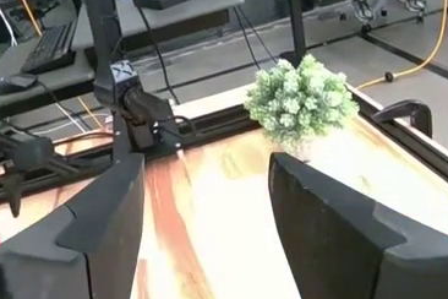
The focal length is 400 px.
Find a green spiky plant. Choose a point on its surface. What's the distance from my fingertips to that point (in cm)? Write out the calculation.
Where the fingertips would meet: at (213, 167), depth ≈ 10.9 cm
Green spiky plant: at (301, 105), depth ≈ 53.7 cm
Ahead = object depth - fingertip depth = 53.7 - 10.9 = 42.8 cm
Right of the fingertips ≈ 16.1 cm
Down from the fingertips ≈ -1.0 cm
Straight-line distance = sqrt(ahead^2 + right^2 + down^2) = sqrt(42.8^2 + 16.1^2 + (-1.0)^2) = 45.7 cm
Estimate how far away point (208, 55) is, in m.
3.469
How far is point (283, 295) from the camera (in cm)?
40.7
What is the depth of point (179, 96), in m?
2.896
